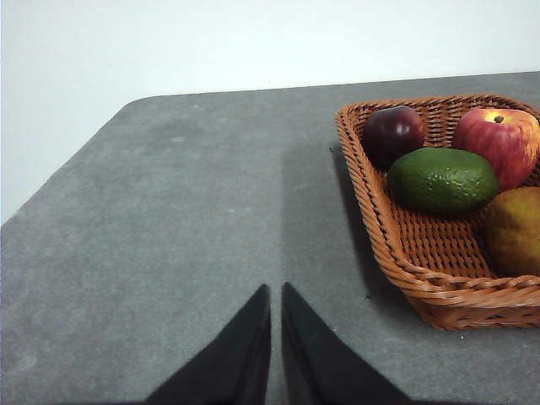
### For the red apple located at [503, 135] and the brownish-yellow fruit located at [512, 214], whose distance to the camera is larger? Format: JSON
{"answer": "red apple"}

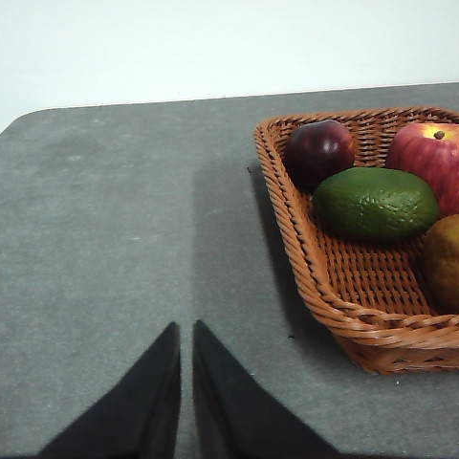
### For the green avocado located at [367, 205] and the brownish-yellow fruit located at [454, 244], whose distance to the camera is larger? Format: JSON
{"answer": "green avocado"}

